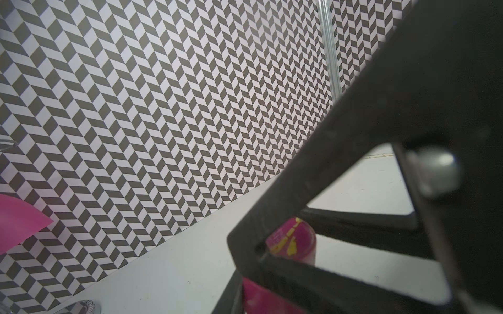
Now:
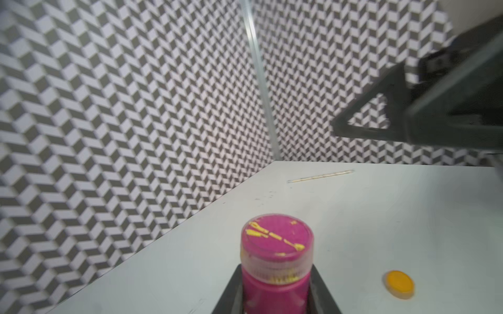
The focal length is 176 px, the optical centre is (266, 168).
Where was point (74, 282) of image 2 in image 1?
[181, 222]
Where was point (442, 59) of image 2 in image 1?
moved
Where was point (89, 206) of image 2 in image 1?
[188, 169]
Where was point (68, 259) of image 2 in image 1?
[177, 205]
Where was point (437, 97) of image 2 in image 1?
moved
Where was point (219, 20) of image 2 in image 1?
out of view
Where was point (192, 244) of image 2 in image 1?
hidden
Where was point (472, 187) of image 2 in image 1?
out of view
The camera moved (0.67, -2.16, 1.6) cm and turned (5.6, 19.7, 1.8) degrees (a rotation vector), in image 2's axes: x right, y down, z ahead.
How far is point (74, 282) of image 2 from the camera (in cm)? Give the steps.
In image 1: (181, 222)
Lens distortion: small, but non-square pixels can throw off triangulation
Estimated depth ≈ 38.7 cm
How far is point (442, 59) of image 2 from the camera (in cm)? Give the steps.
In image 1: it moved, so can't triangulate
Estimated depth ≈ 13.7 cm
